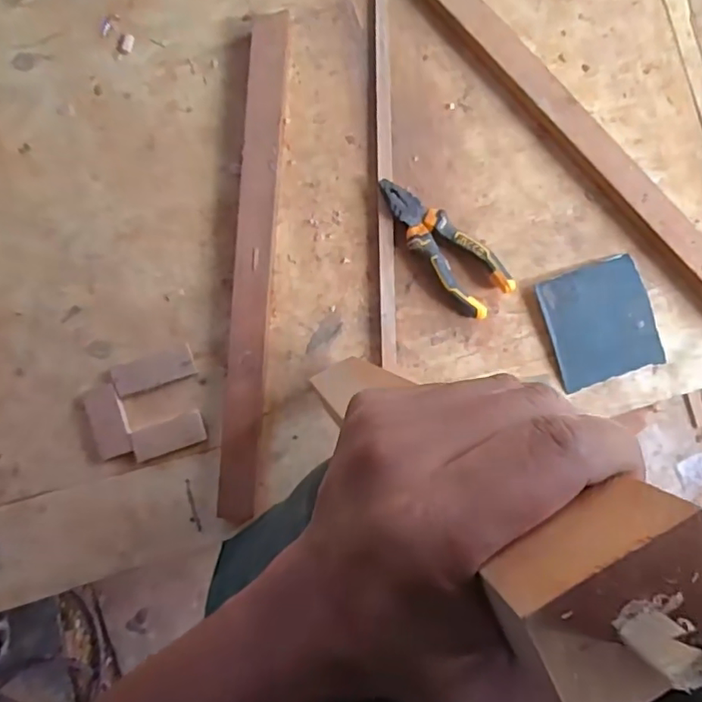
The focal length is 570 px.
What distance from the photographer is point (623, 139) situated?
0.557m

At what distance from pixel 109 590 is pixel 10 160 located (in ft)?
3.556

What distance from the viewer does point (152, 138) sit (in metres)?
0.551

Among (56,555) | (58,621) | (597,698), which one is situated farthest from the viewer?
(58,621)

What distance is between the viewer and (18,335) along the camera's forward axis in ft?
1.768

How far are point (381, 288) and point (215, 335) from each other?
16.3 cm

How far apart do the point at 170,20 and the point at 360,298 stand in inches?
12.87

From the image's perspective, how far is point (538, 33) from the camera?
555 millimetres

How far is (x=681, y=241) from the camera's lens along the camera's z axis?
53.1 centimetres

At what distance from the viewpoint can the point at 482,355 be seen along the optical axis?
0.546 meters

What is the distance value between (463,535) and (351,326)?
41.7 cm

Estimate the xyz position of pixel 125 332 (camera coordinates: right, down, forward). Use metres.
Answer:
(-0.213, -0.017, 0.539)

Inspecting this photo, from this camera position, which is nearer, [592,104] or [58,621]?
[592,104]

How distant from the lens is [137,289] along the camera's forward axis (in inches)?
21.35

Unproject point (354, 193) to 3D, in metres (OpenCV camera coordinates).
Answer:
(0.004, -0.153, 0.553)

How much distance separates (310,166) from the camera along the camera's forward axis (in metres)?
0.552

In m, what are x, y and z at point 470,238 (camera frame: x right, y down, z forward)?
(0.114, -0.106, 0.540)

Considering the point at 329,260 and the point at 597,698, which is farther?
the point at 329,260

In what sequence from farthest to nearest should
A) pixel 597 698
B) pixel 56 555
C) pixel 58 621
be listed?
pixel 58 621, pixel 56 555, pixel 597 698

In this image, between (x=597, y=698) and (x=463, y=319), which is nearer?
(x=597, y=698)

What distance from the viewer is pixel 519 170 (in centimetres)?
55.2

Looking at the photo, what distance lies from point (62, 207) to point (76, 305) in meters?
0.098

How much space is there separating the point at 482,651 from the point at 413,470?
47 mm
